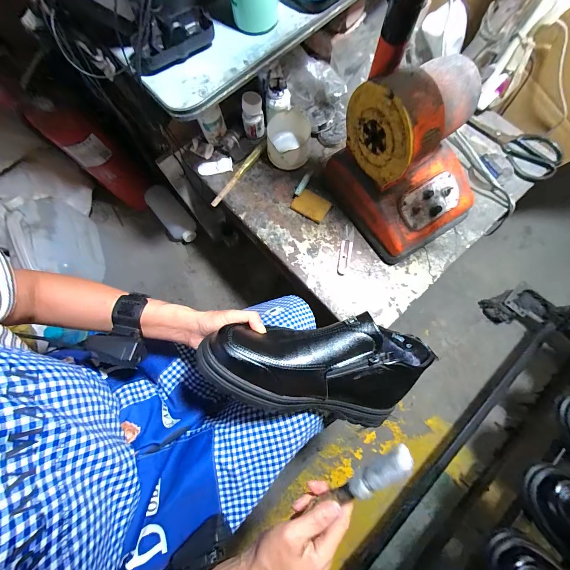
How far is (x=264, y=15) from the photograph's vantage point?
0.397m

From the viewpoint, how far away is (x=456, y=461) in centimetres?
79.4

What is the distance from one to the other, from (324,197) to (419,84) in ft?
0.821

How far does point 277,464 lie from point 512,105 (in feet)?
2.814

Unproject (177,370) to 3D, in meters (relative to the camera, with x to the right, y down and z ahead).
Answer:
(-0.173, 0.138, 0.426)

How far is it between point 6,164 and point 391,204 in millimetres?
1120

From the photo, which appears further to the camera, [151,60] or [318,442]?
[318,442]

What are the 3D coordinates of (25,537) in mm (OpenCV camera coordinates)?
(-169, 164, 171)

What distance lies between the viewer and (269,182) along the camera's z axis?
0.556 metres

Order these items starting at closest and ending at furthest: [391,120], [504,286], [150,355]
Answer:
[391,120], [150,355], [504,286]

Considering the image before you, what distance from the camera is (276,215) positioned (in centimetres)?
53.9

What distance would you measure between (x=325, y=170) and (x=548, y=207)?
4.011 feet

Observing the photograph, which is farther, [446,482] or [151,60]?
[446,482]

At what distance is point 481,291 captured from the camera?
879 mm

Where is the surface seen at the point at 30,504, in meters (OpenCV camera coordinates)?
(-0.175, 0.151, 0.181)

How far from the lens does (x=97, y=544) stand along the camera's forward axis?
0.224 meters

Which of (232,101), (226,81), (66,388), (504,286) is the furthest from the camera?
(504,286)

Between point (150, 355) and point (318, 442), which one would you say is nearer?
point (150, 355)

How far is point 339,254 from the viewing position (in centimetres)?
51.5

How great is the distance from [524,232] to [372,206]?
0.807 metres

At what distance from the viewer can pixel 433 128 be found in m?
0.334

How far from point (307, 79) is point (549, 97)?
1.617 feet

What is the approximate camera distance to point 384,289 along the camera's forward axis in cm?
49.6
